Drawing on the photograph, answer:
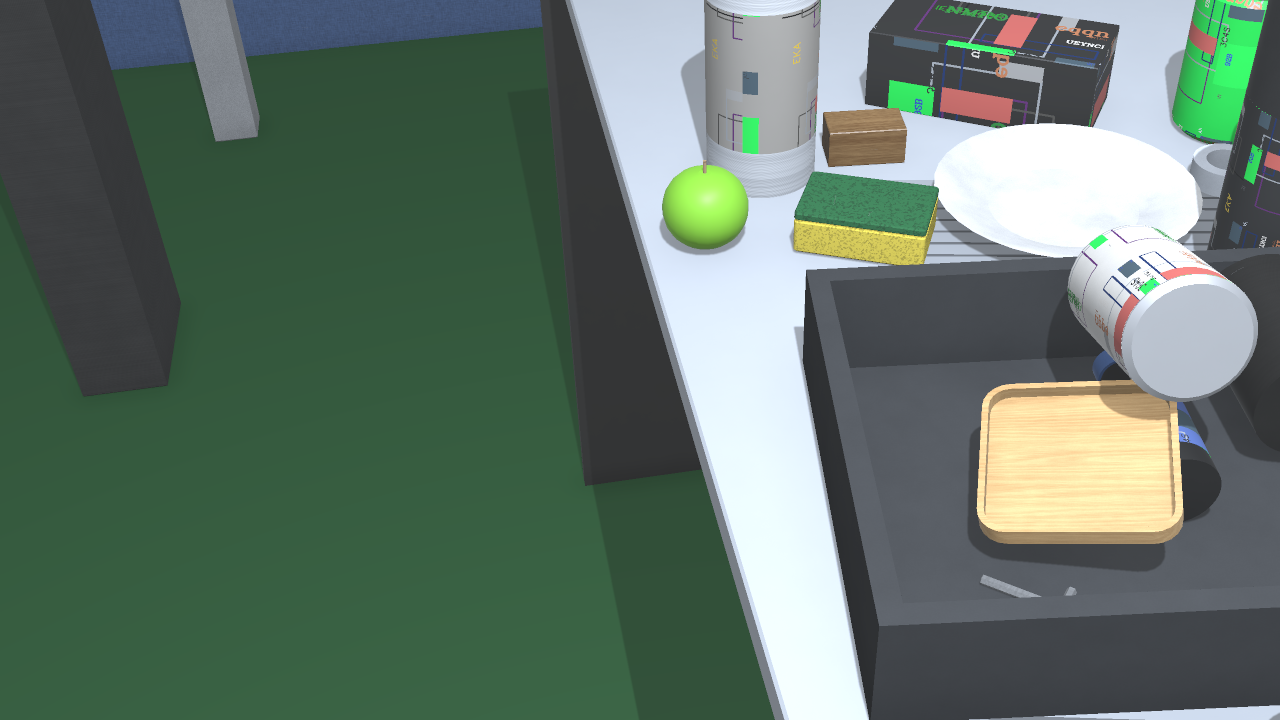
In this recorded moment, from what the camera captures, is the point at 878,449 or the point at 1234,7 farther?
the point at 1234,7

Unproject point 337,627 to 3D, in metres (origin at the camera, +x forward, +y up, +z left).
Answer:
(2.033, -0.384, 0.434)

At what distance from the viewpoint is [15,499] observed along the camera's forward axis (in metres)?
2.27

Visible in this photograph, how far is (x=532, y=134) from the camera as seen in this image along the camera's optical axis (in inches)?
123.70

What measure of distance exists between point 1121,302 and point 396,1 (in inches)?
116.43

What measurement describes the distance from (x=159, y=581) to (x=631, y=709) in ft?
2.47

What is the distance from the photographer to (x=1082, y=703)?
2.352ft

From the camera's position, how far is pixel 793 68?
1.06 meters

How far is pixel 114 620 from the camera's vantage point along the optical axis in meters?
2.06

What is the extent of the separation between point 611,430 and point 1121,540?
57.14 inches

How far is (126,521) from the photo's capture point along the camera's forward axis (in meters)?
2.22

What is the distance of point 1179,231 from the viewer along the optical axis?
1.03 meters

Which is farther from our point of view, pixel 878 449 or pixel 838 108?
pixel 838 108

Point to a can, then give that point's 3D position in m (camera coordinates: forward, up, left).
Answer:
(1162, 313), at (0.763, 0.025, -0.282)

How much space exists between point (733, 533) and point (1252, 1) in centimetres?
60.9

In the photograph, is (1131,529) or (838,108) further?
(838,108)

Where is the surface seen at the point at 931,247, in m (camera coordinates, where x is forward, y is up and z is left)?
(1.059, 0.084, -0.218)

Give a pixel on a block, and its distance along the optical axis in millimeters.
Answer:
(864,137), 1143 millimeters

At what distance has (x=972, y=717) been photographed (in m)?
0.72
